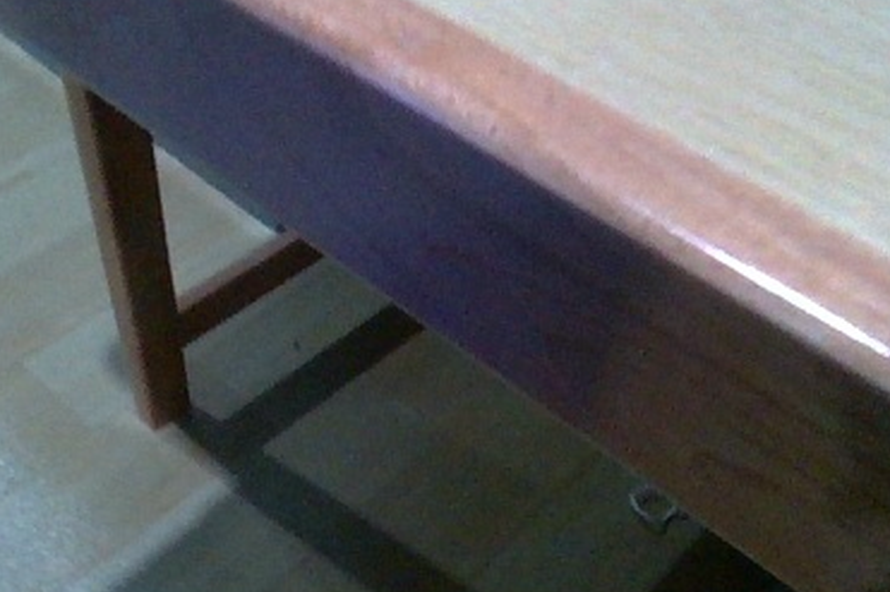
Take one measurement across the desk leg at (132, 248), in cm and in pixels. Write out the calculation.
Actual span ≈ 5.6 cm
Opposite edges: (101, 256), (164, 241)
Apparent span = √((164 - 101)² + (256 - 241)²) = 65 px
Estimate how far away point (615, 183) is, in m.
0.129
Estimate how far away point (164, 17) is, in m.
0.181
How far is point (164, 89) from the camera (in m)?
0.197
